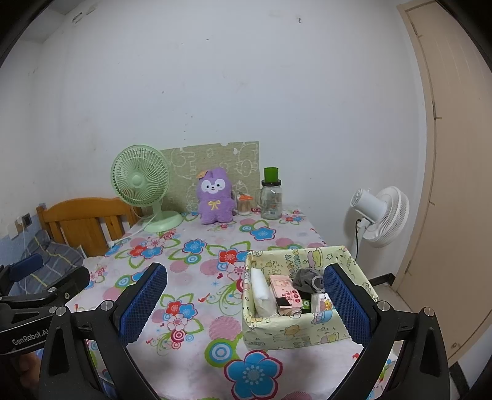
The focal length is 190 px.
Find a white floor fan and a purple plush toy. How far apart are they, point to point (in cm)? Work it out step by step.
White floor fan: at (381, 215), depth ≈ 65.3 cm
Purple plush toy: at (215, 197), depth ≈ 68.5 cm
Difference in the image plane ≈ 69.3 cm
Depth difference = 68.5 − 65.3 = 3.2 cm
Straight-line distance = √(difference in the image plane² + depth difference²) = √(69.3² + 3.2²) = 69.4 cm
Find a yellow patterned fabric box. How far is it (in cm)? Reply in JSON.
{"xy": [304, 295], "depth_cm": 29.5}
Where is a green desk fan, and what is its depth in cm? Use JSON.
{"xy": [143, 182], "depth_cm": 54.1}
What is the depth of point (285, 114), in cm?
69.5
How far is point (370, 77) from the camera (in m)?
0.60
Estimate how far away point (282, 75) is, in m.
0.63
